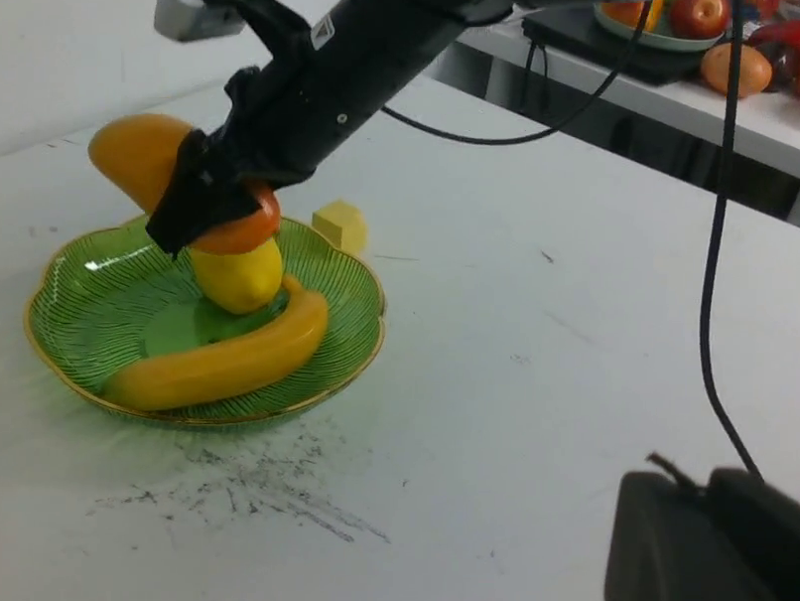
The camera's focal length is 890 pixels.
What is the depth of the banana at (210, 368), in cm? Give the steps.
Real size ≈ 15.2 cm
Edge pixels: (137, 410), (326, 303)
Size in the image = √((326 − 137)² + (410 − 303)²) = 217 px
Depth = focal length × real size / size in the image = 890 × 15.2 / 217 = 62.3 cm
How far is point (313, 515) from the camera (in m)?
0.547
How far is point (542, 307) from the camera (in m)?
0.736
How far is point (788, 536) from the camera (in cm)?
9.6
